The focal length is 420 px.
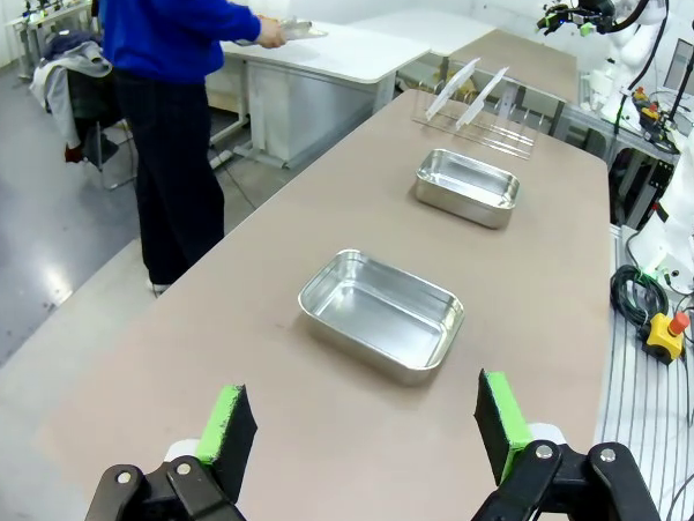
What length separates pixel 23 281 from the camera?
5.369ft

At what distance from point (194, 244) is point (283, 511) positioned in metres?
0.98

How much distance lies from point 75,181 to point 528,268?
257.7 centimetres

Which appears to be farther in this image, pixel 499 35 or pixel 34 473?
pixel 499 35

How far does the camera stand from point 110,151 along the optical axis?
6.626ft

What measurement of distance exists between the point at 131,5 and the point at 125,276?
4.238 feet

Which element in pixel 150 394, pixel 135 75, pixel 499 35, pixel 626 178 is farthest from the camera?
pixel 499 35

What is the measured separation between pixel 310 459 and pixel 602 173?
0.96 m

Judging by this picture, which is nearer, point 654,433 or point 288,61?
point 654,433

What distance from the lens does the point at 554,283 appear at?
0.62 m

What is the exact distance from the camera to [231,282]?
57.1 centimetres

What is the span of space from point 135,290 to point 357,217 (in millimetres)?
1378

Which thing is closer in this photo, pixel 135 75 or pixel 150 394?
pixel 150 394

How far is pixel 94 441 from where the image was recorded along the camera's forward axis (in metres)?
0.38

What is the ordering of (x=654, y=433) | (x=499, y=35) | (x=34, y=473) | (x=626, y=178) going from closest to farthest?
1. (x=654, y=433)
2. (x=34, y=473)
3. (x=626, y=178)
4. (x=499, y=35)

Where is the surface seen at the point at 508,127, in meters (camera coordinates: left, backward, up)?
(-0.427, -1.019, 0.353)

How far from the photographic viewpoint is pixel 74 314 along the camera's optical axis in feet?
5.07

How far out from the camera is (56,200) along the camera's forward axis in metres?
2.08

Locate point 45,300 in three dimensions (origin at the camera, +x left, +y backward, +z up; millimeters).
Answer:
(1382, -1571, -180)

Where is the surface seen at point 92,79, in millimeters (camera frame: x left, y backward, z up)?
(1219, -1623, 870)

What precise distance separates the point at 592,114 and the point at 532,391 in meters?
1.57

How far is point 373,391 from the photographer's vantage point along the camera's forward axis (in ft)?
1.55

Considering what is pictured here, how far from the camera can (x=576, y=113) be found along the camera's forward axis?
1.57 m
